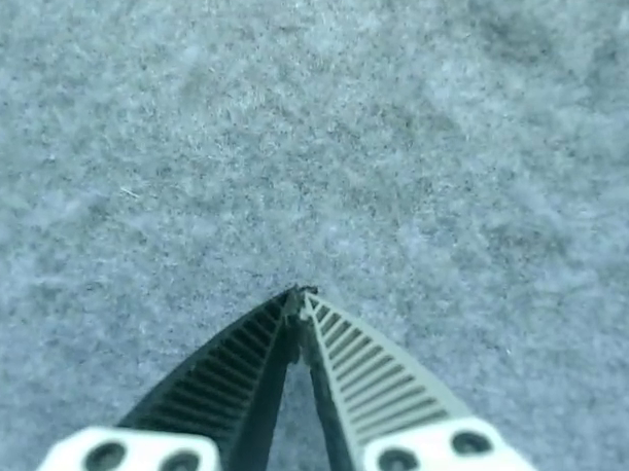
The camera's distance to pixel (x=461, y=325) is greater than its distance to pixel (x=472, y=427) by 5.6cm.
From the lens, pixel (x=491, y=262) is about 13.2cm away.
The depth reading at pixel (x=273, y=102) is 14.0cm.
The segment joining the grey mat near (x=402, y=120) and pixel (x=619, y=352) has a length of 8.9cm.
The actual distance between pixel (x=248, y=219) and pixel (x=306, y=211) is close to 1.7cm.
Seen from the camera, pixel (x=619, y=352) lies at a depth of 12.9cm.
